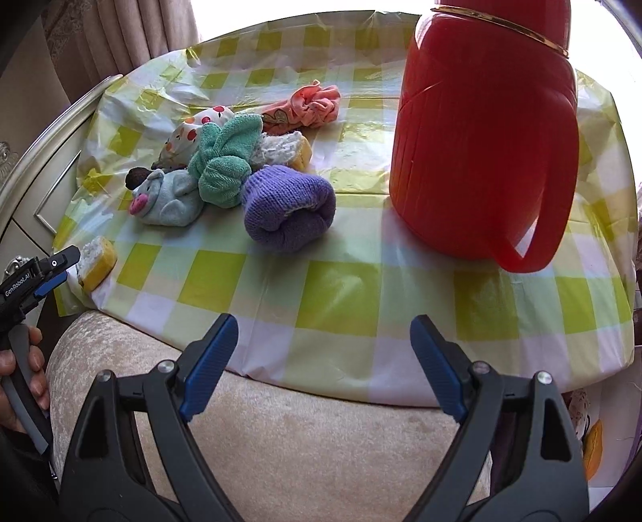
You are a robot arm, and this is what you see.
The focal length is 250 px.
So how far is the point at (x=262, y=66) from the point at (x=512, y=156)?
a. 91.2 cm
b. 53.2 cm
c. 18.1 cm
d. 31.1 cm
b
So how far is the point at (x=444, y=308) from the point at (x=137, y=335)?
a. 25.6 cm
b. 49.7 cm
a
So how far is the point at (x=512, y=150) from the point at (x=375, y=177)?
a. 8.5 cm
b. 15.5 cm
b
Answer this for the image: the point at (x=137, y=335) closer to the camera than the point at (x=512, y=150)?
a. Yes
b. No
b
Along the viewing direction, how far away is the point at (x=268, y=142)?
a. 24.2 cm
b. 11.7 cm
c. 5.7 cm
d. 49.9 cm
a
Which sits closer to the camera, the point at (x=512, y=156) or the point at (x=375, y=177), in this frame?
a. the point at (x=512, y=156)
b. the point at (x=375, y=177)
a
